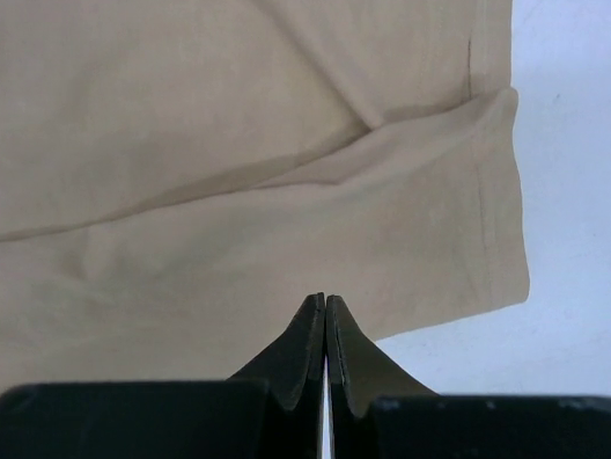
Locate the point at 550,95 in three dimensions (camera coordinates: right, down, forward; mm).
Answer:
(123, -67, 225)

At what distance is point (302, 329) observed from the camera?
11.1 centimetres

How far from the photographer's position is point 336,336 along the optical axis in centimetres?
10.5

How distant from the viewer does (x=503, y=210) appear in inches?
9.20

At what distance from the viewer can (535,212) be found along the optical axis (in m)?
0.24

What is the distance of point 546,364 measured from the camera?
0.26 m

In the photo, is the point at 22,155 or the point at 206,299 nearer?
the point at 22,155

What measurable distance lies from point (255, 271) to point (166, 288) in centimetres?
4.1

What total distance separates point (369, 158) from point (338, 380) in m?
0.15

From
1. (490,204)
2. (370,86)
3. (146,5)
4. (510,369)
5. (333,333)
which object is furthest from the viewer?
(510,369)

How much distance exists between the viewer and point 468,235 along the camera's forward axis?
233 millimetres

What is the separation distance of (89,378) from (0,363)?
0.04 meters

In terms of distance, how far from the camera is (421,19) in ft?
0.67

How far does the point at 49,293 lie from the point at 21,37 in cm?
10.2

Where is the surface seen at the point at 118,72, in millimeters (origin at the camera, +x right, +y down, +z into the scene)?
(-74, -62, 187)

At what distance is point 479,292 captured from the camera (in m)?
0.24

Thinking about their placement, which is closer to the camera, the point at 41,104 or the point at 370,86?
the point at 41,104

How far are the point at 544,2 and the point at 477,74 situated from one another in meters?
0.05

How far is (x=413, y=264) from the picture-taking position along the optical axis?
230 millimetres

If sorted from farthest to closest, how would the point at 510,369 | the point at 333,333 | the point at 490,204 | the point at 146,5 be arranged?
1. the point at 510,369
2. the point at 490,204
3. the point at 146,5
4. the point at 333,333

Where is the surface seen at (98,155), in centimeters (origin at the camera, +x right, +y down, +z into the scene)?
(-8.5, -3.0, 19.2)

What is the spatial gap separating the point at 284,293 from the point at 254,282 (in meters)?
0.02

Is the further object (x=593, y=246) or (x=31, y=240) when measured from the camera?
(x=593, y=246)
